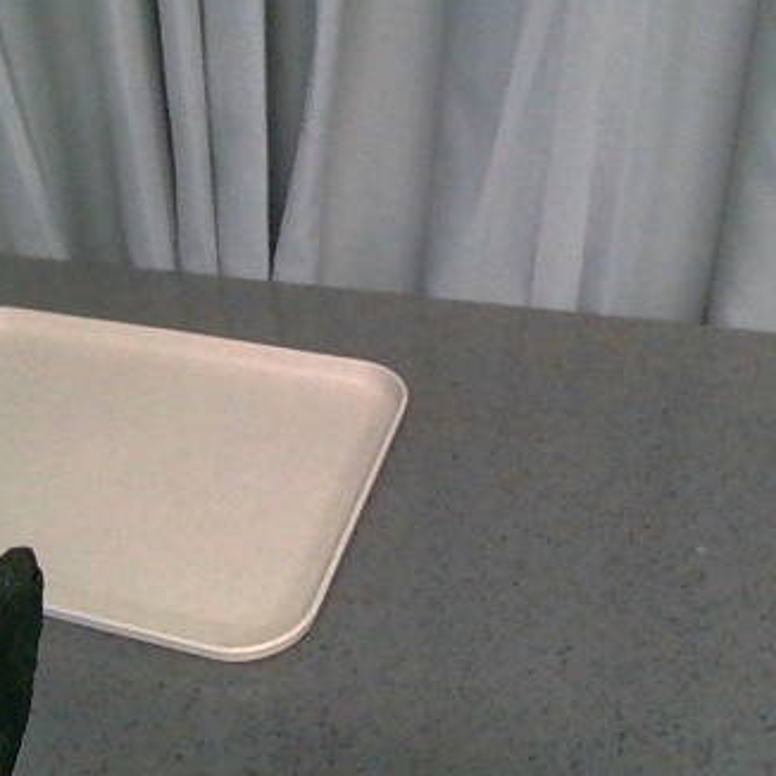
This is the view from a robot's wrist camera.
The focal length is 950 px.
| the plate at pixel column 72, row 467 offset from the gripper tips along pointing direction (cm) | 34 |
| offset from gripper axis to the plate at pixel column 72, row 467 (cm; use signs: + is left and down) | (16, 23) |
